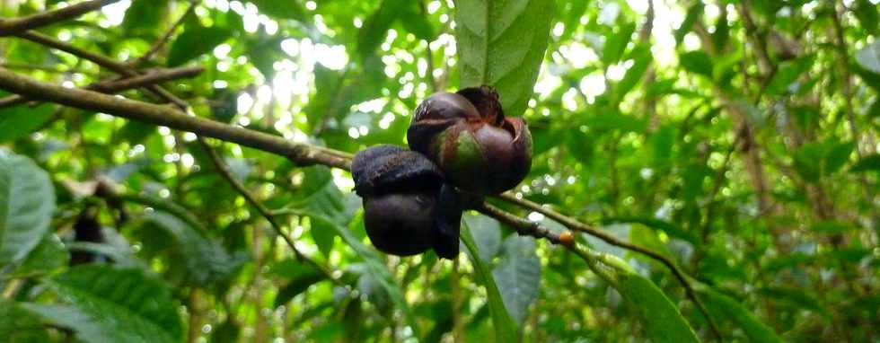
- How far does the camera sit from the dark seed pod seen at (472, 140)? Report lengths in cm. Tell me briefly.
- Estimated at 23.8 cm.
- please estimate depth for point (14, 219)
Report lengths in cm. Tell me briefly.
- Maybe 30.5 cm.
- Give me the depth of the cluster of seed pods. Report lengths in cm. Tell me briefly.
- 24.3 cm, roughly.
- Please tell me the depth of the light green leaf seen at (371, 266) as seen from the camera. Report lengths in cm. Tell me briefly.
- The camera is 31.7 cm from the light green leaf seen at (371, 266).
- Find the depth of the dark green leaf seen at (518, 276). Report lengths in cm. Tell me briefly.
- 37.2 cm from the camera.
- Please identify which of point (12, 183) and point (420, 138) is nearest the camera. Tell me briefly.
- Point (420, 138) is closer to the camera.
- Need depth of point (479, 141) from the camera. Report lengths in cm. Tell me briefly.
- Depth: 23.7 cm.
